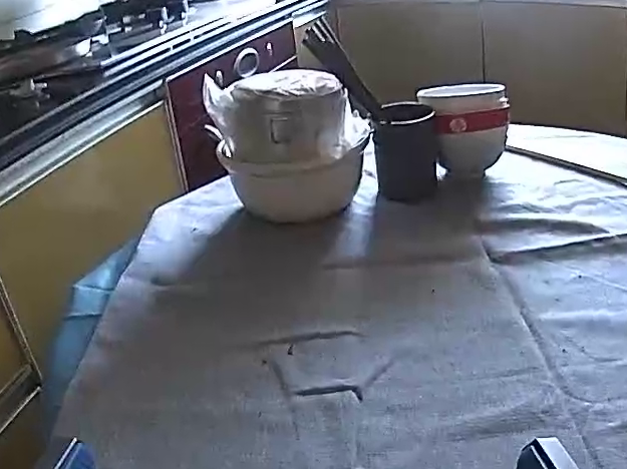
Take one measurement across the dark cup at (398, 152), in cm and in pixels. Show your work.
True span ≈ 7.4 cm
Edge pixels: (375, 152), (436, 152)
Apparent span = 436 − 375 = 61 px
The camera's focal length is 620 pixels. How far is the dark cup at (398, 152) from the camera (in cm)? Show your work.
Distance from the camera = focal length × true span / apparent span = 620 × 7.4 / 61 = 75.2 cm
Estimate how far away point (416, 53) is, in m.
1.68
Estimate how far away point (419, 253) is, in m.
0.62
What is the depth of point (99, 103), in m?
0.77
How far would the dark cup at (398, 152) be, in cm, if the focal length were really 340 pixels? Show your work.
Distance from the camera = focal length × true span / apparent span = 340 × 7.4 / 61 = 41.2 cm
